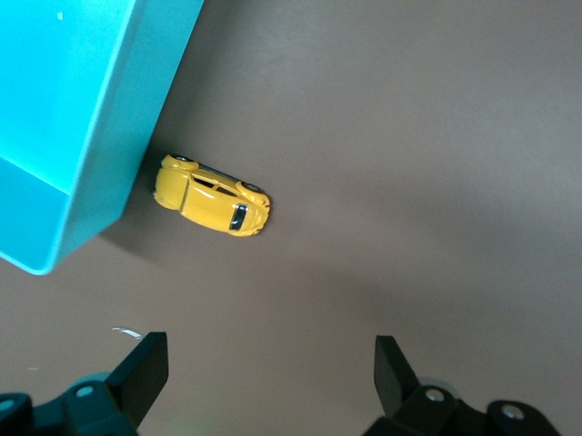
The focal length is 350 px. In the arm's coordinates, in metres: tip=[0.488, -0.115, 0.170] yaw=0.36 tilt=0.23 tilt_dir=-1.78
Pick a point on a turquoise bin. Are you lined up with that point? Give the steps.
Turquoise bin: at (89, 65)
Spot straight below the gripper: (306, 236)
Offset right in the picture ≈ -0.188 m
Offset up in the picture ≈ 0.155 m
Picture right, in the arm's axes = (cos(yaw), sin(yaw)) = (cos(0.36), sin(0.36)) = (0.936, 0.352)
Picture up, in the arm's axes = (-sin(yaw), cos(yaw)) = (-0.352, 0.936)
Move = offset right × picture right + offset up × picture up = -0.188 × (0.936, 0.352) + 0.155 × (-0.352, 0.936) = (-0.231, 0.079) m
New position = tip + move = (0.488, -0.115) + (-0.231, 0.079) = (0.257, -0.036) m
Length of the move = √((-0.231)² + 0.079²) = 0.244 m
Lined up (within 0.02 m)? 0.244 ≥ 0.02, so no
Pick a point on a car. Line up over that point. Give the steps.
Car: at (223, 203)
Spot straight below the gripper: (306, 236)
Offset right in the picture ≈ -0.067 m
Offset up in the picture ≈ 0.039 m
Picture right, in the arm's axes = (cos(yaw), sin(yaw)) = (cos(0.36), sin(0.36)) = (0.936, 0.352)
Picture up, in the arm's axes = (-sin(yaw), cos(yaw)) = (-0.352, 0.936)
Move = offset right × picture right + offset up × picture up = -0.067 × (0.936, 0.352) + 0.039 × (-0.352, 0.936) = (-0.076, 0.013) m
New position = tip + move = (0.488, -0.115) + (-0.076, 0.013) = (0.412, -0.102) m
Length of the move = √((-0.076)² + 0.013²) = 0.077 m
Lined up already (within 0.02 m)? 0.077 ≥ 0.02, so no
